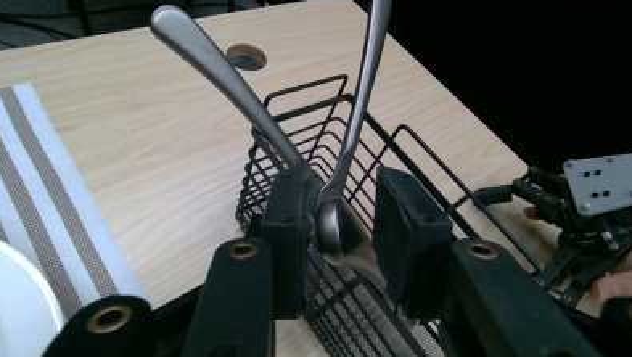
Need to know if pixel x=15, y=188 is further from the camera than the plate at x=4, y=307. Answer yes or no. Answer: Yes
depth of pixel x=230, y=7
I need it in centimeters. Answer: The range from the camera to pixel x=230, y=7 is 112.4 centimeters.
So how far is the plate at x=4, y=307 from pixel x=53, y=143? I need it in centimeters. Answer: From the plate at x=4, y=307 to pixel x=53, y=143 it is 14.9 centimeters.
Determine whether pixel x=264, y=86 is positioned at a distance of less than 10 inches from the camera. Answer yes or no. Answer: No
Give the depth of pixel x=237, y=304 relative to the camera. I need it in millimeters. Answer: Pixel x=237, y=304 is at a depth of 57 millimeters.
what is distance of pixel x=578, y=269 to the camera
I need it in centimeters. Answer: The range from the camera to pixel x=578, y=269 is 30.8 centimeters.
